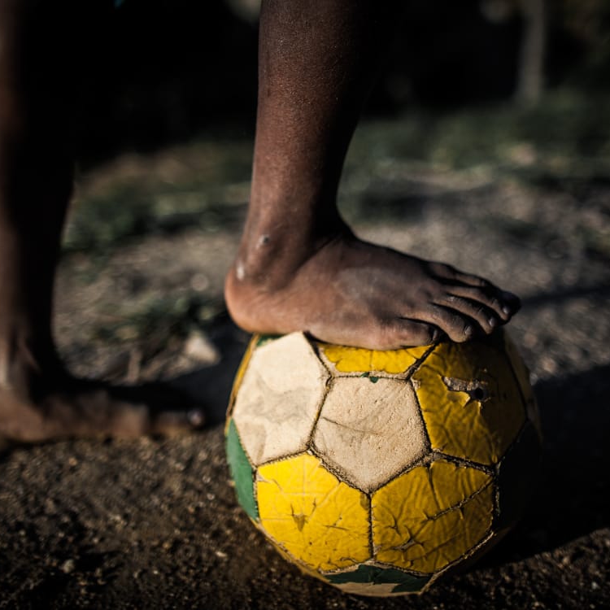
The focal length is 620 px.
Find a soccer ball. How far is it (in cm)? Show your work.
Location: (381, 455)
Edges: (228, 455), (538, 455)
Size in pixels = 538 − 228 = 310 px
Real size ≈ 21.5 cm
Distance from the camera = focal length × real size ÷ size in pixels = 620 × 21.5 ÷ 310 = 43.0 cm
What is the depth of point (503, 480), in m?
0.435
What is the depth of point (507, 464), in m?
0.437
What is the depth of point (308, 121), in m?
0.444
